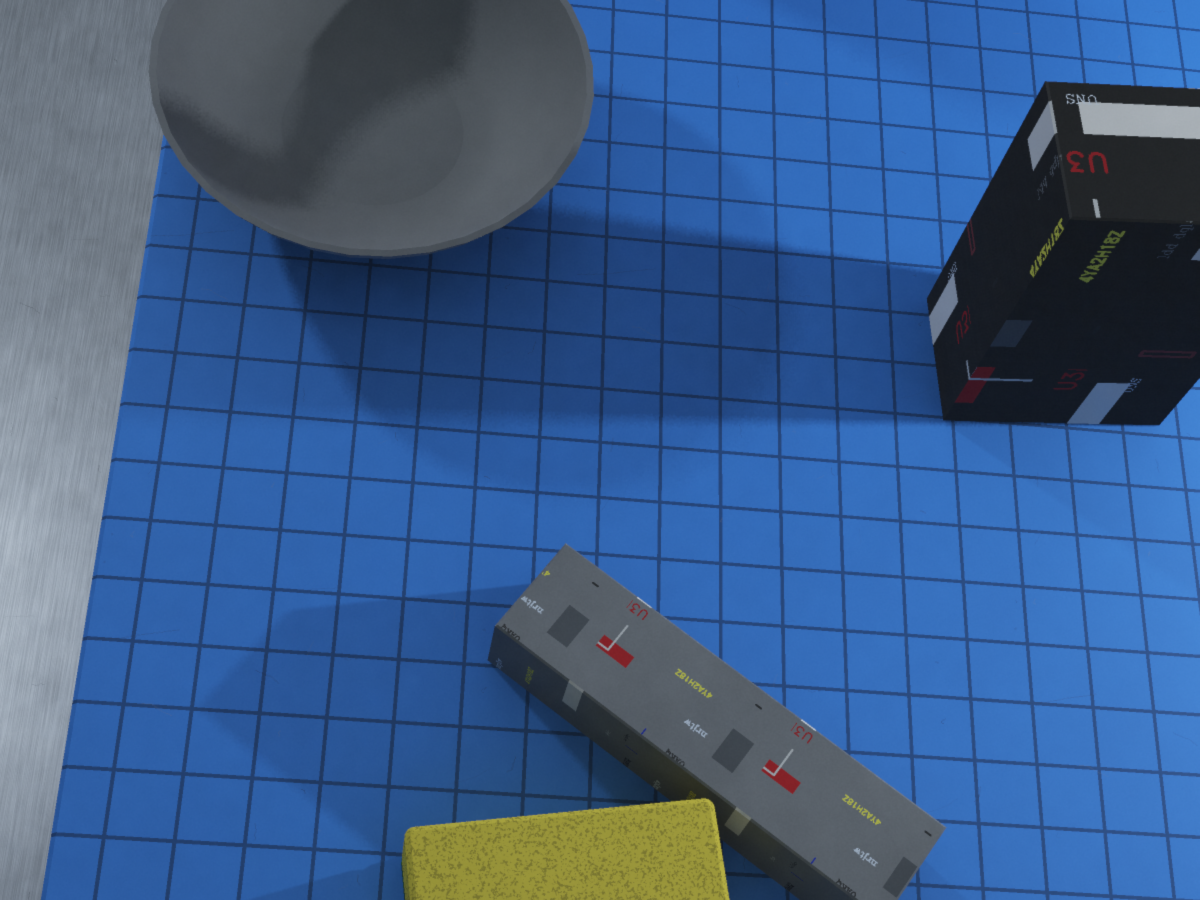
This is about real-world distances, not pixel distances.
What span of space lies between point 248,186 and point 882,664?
32.7cm

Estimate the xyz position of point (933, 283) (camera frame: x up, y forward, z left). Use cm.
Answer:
(7.3, 83.0, -14.7)

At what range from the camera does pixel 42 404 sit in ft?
5.344

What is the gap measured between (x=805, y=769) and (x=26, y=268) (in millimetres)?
1195

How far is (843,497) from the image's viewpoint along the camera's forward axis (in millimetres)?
777

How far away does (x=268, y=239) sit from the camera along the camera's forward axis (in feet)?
2.614

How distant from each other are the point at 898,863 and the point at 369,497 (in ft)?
0.816

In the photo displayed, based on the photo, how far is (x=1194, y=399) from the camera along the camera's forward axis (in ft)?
2.690

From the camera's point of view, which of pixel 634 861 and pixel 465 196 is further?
pixel 465 196

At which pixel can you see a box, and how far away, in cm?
(709,737), 68.3 cm

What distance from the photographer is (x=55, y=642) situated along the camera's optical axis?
1537 mm

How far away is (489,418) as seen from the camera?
77.2 centimetres

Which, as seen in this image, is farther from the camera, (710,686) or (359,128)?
(359,128)

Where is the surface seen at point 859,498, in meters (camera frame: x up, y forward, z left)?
(-0.020, 0.778, -0.107)

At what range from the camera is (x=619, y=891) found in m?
0.653

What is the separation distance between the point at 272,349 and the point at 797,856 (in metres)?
0.295

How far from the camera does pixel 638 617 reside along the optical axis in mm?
700

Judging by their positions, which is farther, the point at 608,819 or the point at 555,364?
the point at 555,364
